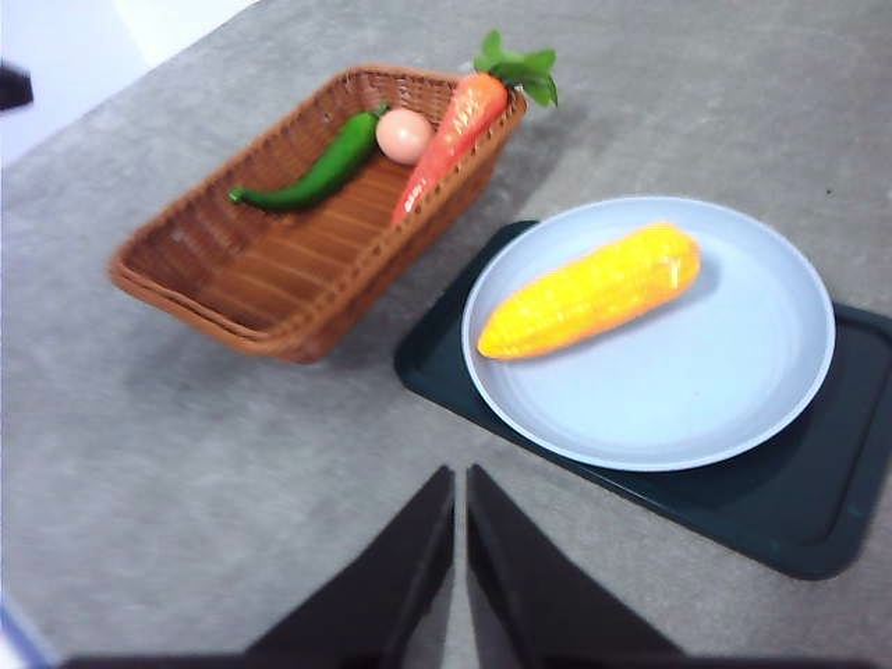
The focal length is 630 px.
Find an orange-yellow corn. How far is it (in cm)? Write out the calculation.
Position in the image: (590, 293)
Endpoints: (480, 351), (696, 243)
Apparent size = √((696 - 480)² + (351 - 243)²) = 241 px
True size ≈ 13.6 cm
Depth = focal length · true size / apparent size = 630 · 13.6 / 241 = 35.6 cm
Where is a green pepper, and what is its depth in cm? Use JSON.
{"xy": [318, 170], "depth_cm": 51.4}
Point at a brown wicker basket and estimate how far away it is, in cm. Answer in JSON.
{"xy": [301, 230], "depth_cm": 50.9}
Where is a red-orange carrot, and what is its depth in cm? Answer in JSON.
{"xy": [450, 133], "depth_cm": 45.3}
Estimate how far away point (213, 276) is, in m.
0.492
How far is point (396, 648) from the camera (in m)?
0.066
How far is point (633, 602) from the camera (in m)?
0.285
